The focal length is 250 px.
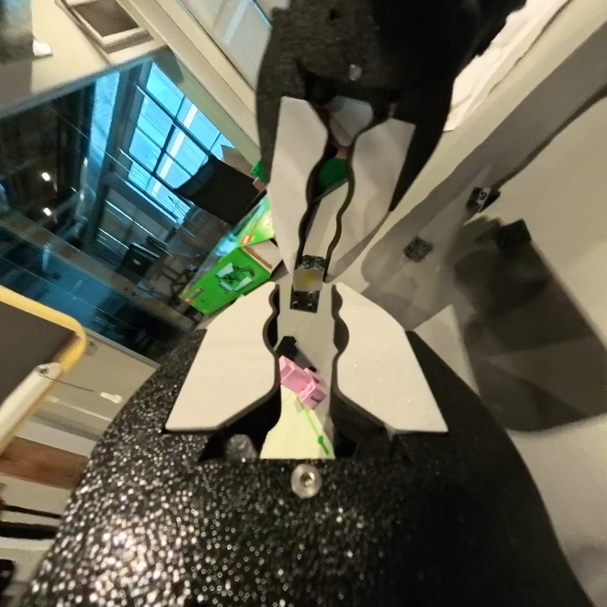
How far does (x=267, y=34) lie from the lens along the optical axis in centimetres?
316.6

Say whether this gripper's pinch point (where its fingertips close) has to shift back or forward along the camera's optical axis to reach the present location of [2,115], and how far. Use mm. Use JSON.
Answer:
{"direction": "forward", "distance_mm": 1915}

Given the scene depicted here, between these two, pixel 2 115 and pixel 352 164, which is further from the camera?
pixel 2 115

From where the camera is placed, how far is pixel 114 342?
10.443 ft

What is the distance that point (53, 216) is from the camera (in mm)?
3918

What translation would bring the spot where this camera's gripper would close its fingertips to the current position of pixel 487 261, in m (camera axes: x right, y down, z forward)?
(0.117, -0.018, 0.018)

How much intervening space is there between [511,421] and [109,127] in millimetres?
5499

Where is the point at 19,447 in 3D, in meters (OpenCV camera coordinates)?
(-1.829, 0.924, 1.638)

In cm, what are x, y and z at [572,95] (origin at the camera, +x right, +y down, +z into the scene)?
(20.5, -15.9, 19.5)

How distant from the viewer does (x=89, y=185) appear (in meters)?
4.203

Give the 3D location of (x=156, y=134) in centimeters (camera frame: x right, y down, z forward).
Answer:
(-251.1, -287.8, 434.6)

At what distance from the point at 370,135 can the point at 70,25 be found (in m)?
4.324

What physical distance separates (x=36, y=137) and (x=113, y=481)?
16.614 ft

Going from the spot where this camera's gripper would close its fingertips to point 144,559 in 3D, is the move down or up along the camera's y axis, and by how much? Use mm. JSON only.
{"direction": "down", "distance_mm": 49}

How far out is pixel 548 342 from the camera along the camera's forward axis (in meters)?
0.116

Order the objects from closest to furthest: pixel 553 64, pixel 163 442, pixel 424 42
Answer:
pixel 163 442
pixel 424 42
pixel 553 64

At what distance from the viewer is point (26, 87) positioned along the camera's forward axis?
2.173 metres

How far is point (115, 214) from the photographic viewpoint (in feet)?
14.895

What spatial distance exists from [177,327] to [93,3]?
3.762m

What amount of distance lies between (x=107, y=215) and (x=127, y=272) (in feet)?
4.086

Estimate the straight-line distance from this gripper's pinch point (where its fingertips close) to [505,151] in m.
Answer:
0.215

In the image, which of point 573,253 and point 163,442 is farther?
point 573,253

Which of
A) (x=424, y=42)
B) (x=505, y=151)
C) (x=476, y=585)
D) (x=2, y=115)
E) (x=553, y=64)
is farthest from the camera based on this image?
(x=2, y=115)

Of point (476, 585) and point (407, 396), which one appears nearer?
point (476, 585)

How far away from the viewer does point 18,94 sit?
83.40 inches

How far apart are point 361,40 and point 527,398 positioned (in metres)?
0.173

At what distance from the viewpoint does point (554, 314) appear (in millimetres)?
120
